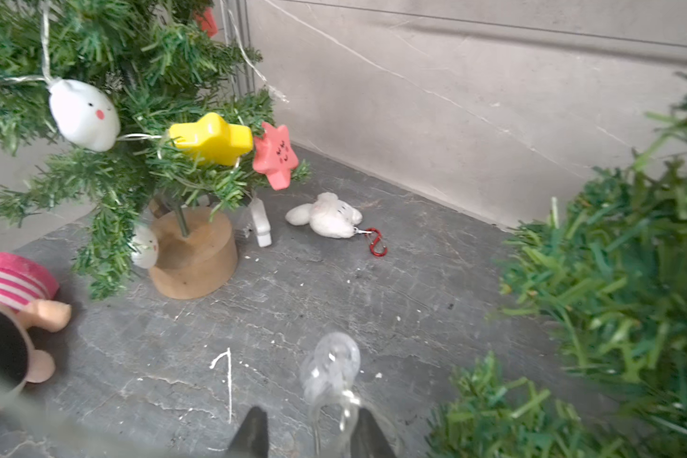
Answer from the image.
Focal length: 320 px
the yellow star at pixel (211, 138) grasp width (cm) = 3
